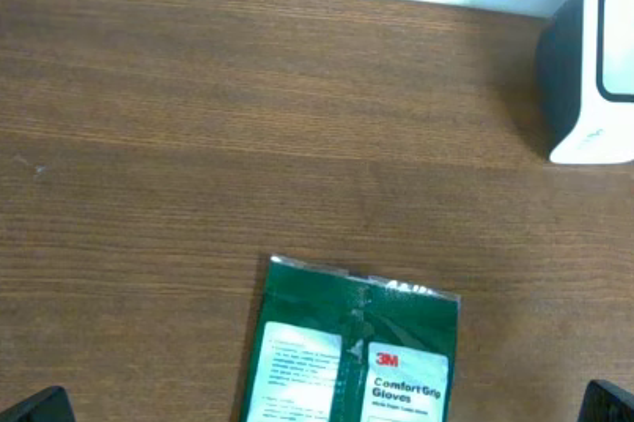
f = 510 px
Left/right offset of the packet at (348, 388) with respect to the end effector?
0.012 m to the right.
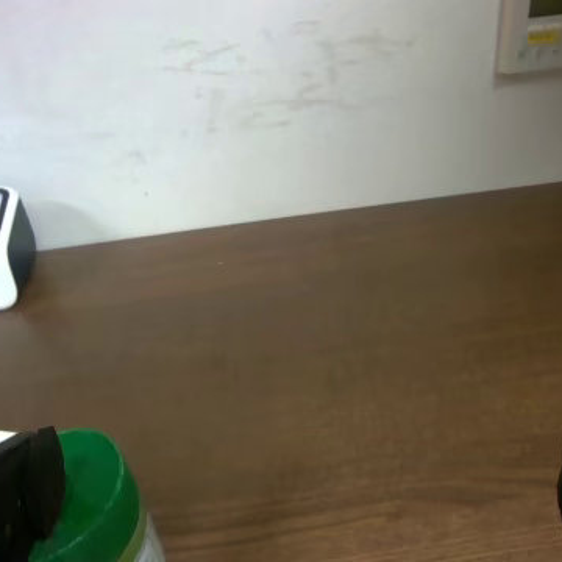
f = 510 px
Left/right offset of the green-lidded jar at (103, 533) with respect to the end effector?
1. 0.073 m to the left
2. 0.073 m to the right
1.
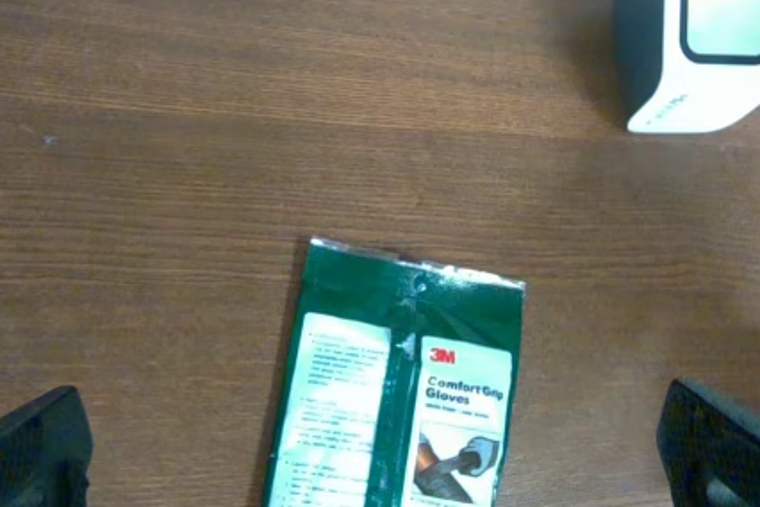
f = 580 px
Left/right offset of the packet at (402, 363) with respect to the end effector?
0.014 m to the right.
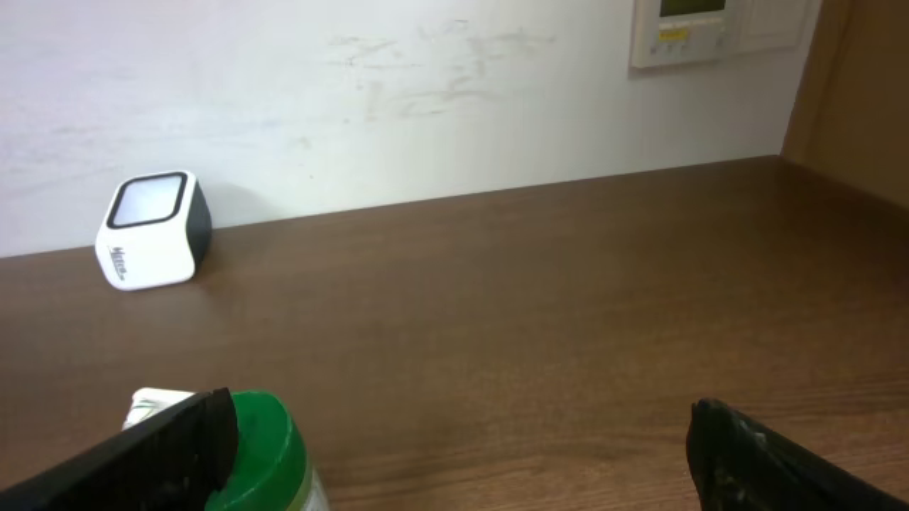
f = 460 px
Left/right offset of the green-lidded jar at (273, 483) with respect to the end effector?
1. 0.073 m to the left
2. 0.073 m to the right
1.
